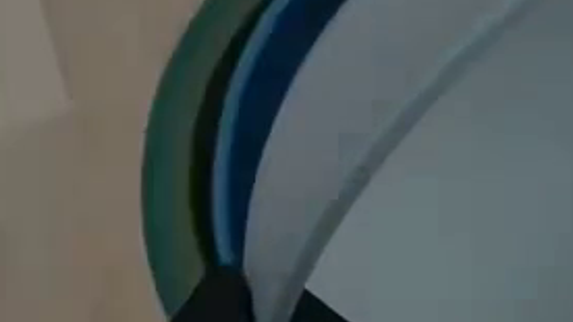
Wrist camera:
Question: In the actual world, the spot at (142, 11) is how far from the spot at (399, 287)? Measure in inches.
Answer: 7.4 in.

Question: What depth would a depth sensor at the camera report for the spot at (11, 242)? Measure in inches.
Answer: 11.4 in.

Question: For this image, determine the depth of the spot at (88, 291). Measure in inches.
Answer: 11.3 in.

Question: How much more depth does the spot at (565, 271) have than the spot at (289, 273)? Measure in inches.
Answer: 2.7 in.

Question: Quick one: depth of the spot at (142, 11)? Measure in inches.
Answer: 11.0 in.

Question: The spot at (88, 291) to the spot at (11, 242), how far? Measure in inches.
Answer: 1.7 in.

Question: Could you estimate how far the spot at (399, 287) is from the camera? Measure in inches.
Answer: 5.3 in.

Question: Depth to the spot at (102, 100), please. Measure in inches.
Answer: 11.1 in.

